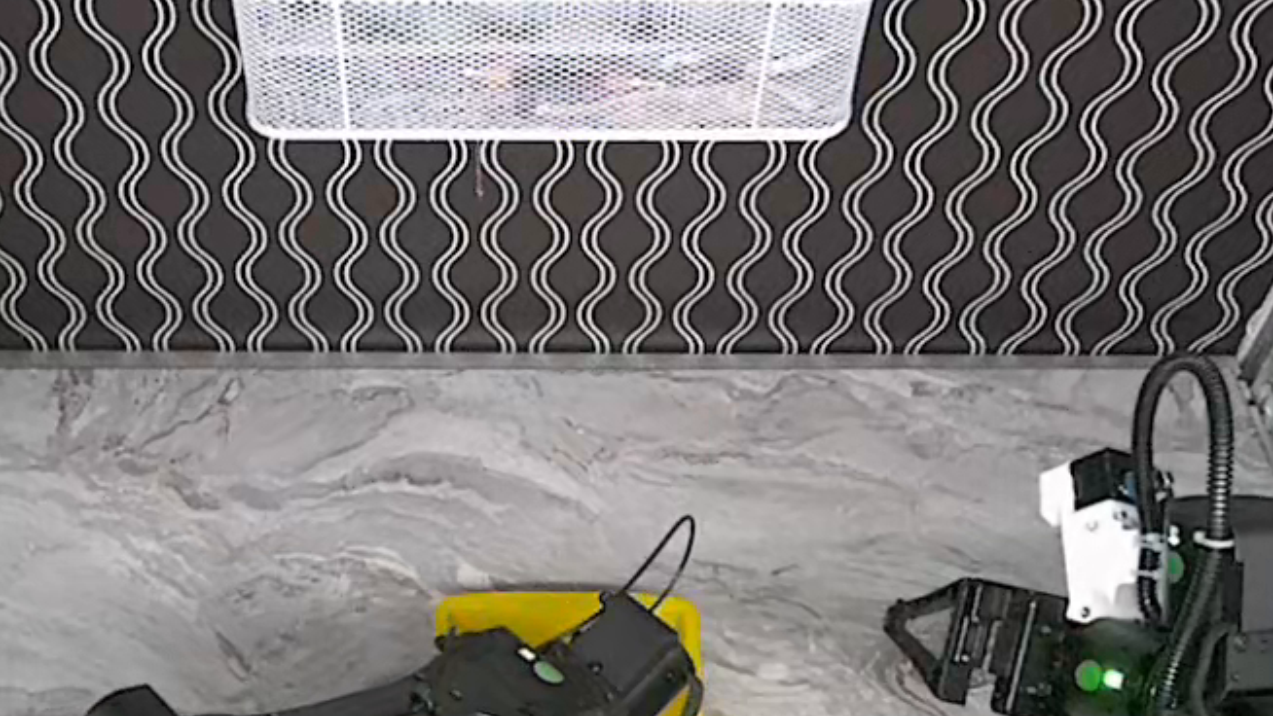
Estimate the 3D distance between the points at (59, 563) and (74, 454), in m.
0.104
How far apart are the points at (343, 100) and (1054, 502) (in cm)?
49.0
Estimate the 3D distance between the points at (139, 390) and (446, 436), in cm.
26.3
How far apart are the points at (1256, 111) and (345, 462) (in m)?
0.738
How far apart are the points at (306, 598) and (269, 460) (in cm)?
14.2
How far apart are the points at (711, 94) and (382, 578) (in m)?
0.423
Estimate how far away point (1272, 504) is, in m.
0.666
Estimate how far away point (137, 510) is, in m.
1.130
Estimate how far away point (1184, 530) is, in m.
0.658
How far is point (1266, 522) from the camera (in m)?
0.632
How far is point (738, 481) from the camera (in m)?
1.151
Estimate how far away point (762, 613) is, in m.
1.073
